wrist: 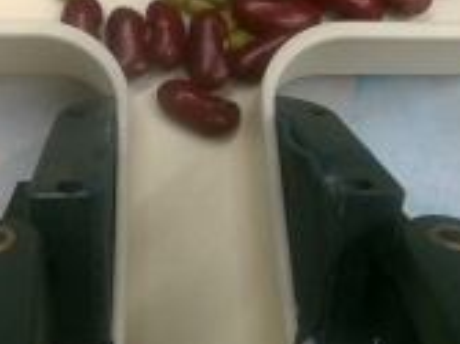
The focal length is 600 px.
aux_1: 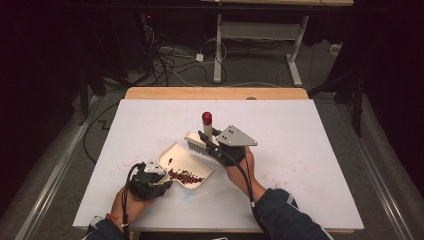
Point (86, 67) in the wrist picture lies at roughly 95 mm from the camera.
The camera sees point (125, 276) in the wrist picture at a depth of 91 mm.
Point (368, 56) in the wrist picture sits 105 mm from the camera.
